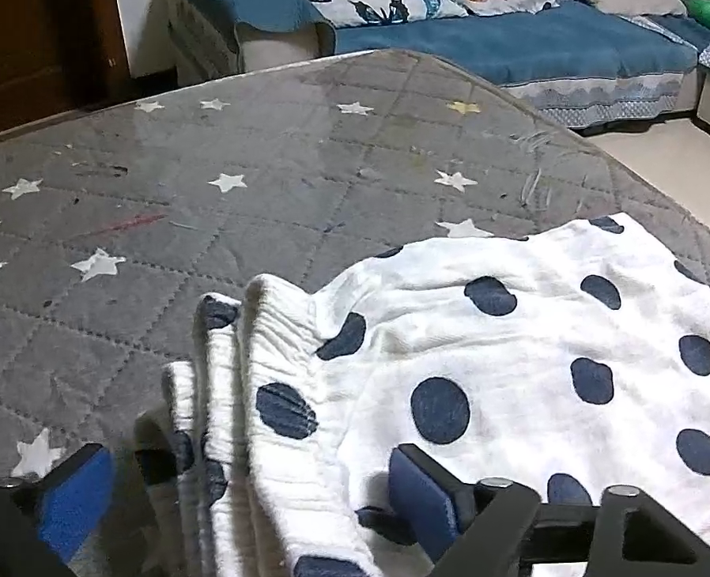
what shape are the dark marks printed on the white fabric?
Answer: they're roundish dots, some of them distorted by the folds.
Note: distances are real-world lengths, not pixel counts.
For the log: distance between the spot at (171, 16) and the spot at (301, 498)?
Answer: 2.036 metres
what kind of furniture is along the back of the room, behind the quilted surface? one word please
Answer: sofa
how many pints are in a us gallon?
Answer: eight pints
which of the spot at (301, 498) and the spot at (147, 258) does the camera see from farther away
Answer: the spot at (147, 258)
From this vantage point, how far off is the grey star-print table cover @ (58, 231)?
Answer: 0.307 metres
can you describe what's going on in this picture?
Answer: a folded piece of white fabric with dark polka dots sits on a grey quilted surface printed with stars, with the gripper's dark and blue fingers at the bottom edge. behind it there's a sofa with a blue cover and some patterned cushions.
